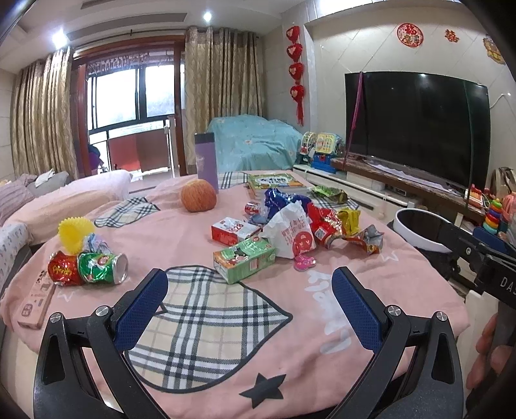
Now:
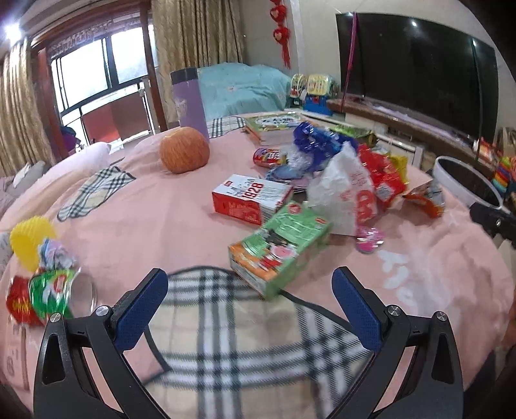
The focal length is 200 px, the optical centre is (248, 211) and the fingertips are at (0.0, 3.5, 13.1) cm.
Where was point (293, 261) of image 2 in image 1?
[245, 263]
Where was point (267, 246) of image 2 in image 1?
[234, 255]
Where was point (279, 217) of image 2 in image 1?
[245, 242]
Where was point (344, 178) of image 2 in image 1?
[284, 222]
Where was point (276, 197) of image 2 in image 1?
[248, 232]
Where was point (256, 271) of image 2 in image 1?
[224, 264]
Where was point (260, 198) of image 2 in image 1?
[239, 232]
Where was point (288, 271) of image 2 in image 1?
[243, 269]
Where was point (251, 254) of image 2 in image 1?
[224, 258]
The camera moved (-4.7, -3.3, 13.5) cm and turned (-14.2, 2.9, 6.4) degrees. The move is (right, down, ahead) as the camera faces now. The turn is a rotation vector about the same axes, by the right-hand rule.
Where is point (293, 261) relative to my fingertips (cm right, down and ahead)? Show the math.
Match in image 1: (245, 263)
Lens distortion: small
With the camera's turn undone = (245, 263) rotated by (14.2, -2.9, -6.4) degrees = (238, 213)
Disparity in x = 238 − 293 = -55 px
Pixels from centre = 238 − 248 = -10 px
Depth = (focal length × move right − pixels from centre × move ahead) / disparity = (200 × (-4.7) − (-10) × 13.5) / (-55) = (-940 − (-135)) / (-55) = -805 / (-55) = 14.6 cm
Right of the camera ≈ 3.4 cm
Down from the camera ≈ 3.8 cm
Offset = (right, down, depth) − fingertips = (3.4, 3.8, 14.6) − (0.0, 3.5, 13.1) = (3.4, 0.3, 1.5) cm
Between the fingers? maybe
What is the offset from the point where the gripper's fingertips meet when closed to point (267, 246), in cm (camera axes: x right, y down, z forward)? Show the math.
Match in image 1: (234, 255)
Lens distortion: small
With the camera's turn undone = (234, 255) rotated by (14.2, -2.9, -6.4) degrees = (226, 207)
Disparity in x = 226 − 267 = -41 px
Pixels from centre = 226 − 248 = -22 px
Depth = (focal length × move right − pixels from centre × move ahead) / disparity = (200 × (-4.7) − (-22) × 13.5) / (-41) = (-940 − (-297)) / (-41) = -643 / (-41) = 15.7 cm
Right of the camera = (x − centre x) × depth / focal length = (267 − 248) × 15.7 / 200 = 1.5 cm
Down from the camera = (y − centre y) × depth / focal length = (246 − 211) × 15.7 / 200 = 2.7 cm
Offset = (right, down, depth) − fingertips = (1.5, 2.7, 15.7) − (0.0, 3.5, 13.1) = (1.5, -0.8, 2.6) cm
Between the fingers? no
